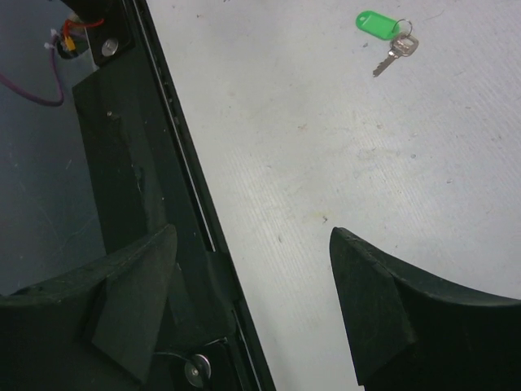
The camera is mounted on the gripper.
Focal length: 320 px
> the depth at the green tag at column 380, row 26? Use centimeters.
The camera is 33.5 cm from the green tag at column 380, row 26.
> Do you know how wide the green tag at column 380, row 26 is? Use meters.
Probably around 0.024 m.
